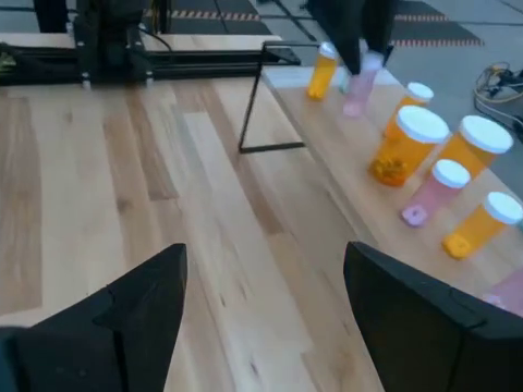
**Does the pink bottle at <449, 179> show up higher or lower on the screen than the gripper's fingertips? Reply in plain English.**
The pink bottle at <449, 179> is higher in the photo.

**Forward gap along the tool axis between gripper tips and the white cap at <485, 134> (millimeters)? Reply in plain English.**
Along where the gripper points, the separation between its tips and the white cap at <485, 134> is 219 millimeters.

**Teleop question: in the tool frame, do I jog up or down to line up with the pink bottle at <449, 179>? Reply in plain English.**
To aim directly at the pink bottle at <449, 179>, the end effector must shift, in its own frame, down.

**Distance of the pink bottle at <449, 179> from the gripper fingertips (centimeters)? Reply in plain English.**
The gap between the jaw tips and the pink bottle at <449, 179> is about 23 centimeters.

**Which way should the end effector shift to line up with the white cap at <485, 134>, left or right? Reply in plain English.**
The side of the gripper that the white cap at <485, 134> is on is the right.

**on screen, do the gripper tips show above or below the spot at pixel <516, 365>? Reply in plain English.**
The gripper tips appear above the spot at pixel <516, 365> in the picture.

